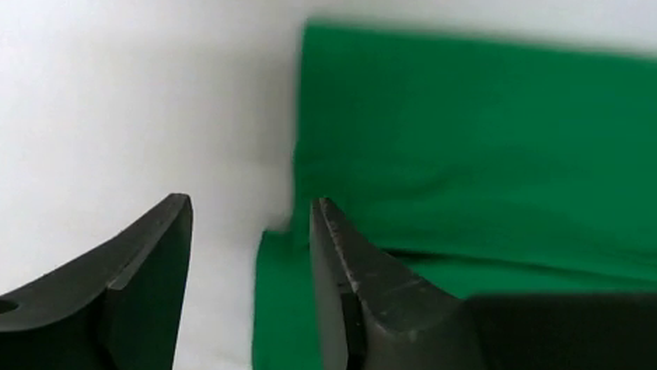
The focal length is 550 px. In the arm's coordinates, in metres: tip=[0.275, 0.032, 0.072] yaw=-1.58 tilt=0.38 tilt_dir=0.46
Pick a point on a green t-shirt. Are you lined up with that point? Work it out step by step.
Green t-shirt: pixel (503, 170)
Going straight down, the gripper lands at: (289, 94)
Error right in the image ~ 0.081 m
Error up in the image ~ -0.020 m
Image right, in the arm's axes = (cos(yaw), sin(yaw)) = (cos(-1.58), sin(-1.58)) = (-0.009, -1.000)
Image up, in the arm's axes = (-sin(yaw), cos(yaw)) = (1.000, -0.009)
Move = error right * image right + error up * image up = 0.081 * (-0.009, -1.000) + (-0.020) * (1.000, -0.009) = (-0.021, -0.081) m
Goal = tip + move = (0.275, 0.032) + (-0.021, -0.081) = (0.254, -0.049) m
Length of the move = sqrt((-0.021)**2 + (-0.081)**2) = 0.084 m
Lined up (within 0.02 m)? 0.084 >= 0.02, so no
